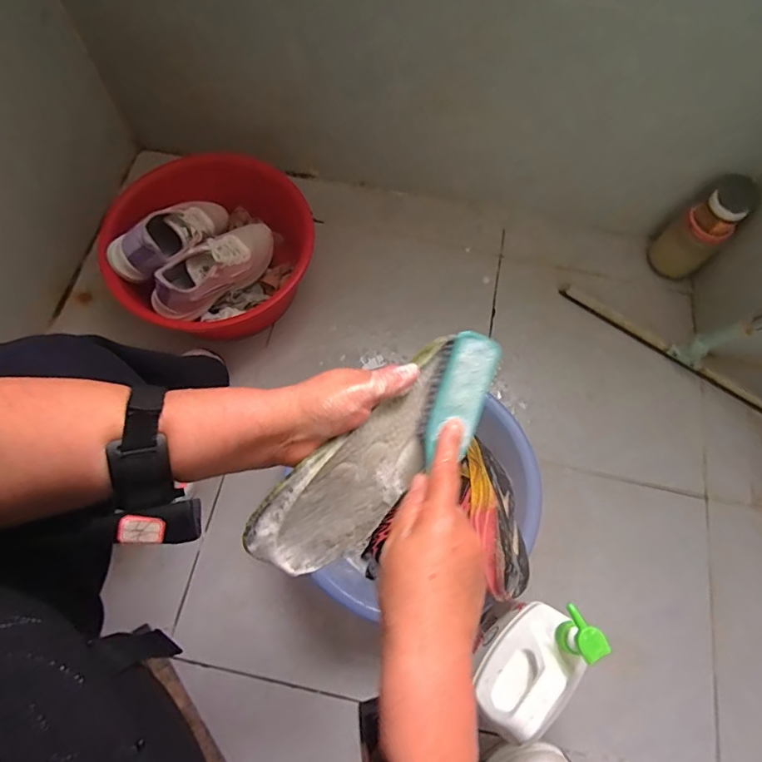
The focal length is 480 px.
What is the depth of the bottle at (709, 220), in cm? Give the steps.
Opposite edges: (655, 272), (750, 177)
Physical size ≈ 25.0 cm
Size in pixels = √((750 - 655)² + (272 - 177)²) = 134 px
Distance from the camera = focal length · physical size / size in pixels = 480 · 25.0 / 134 = 89.6 cm
